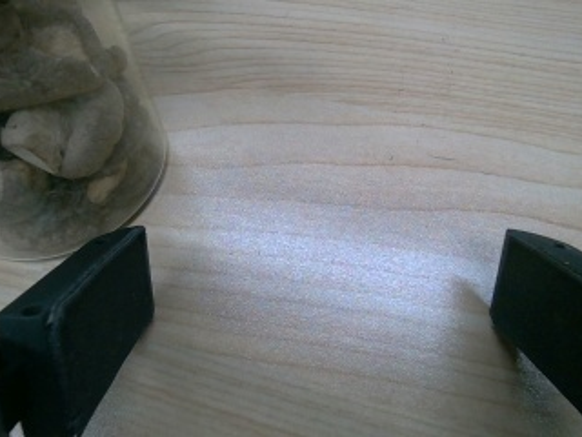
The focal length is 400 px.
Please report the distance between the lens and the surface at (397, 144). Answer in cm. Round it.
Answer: 13
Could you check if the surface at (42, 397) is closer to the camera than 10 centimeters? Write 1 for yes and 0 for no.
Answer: 1
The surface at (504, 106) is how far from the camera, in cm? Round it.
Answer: 13
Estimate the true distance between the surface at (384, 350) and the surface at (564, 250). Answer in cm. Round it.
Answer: 4
